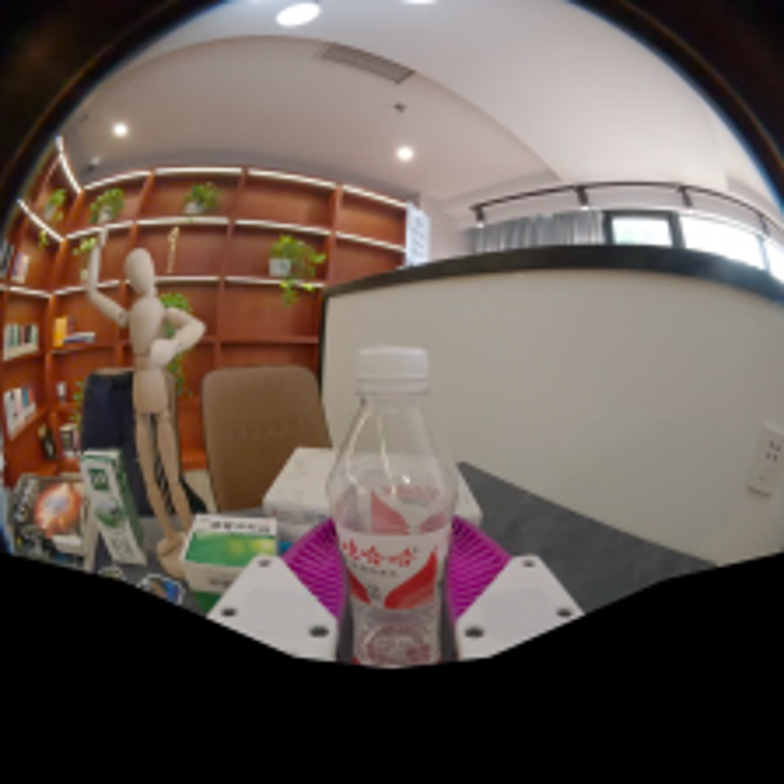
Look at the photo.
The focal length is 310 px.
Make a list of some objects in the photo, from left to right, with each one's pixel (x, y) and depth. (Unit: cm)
1. wooden mannequin figure: [159, 334]; 20.9 cm
2. green potted plant: [176, 369]; 164.3 cm
3. green potted plant: [204, 197]; 148.3 cm
4. green white box: [218, 547]; 19.8 cm
5. brown chair: [253, 418]; 83.6 cm
6. green potted plant: [292, 260]; 193.3 cm
7. white box: [295, 498]; 29.6 cm
8. grey curtain: [579, 225]; 188.6 cm

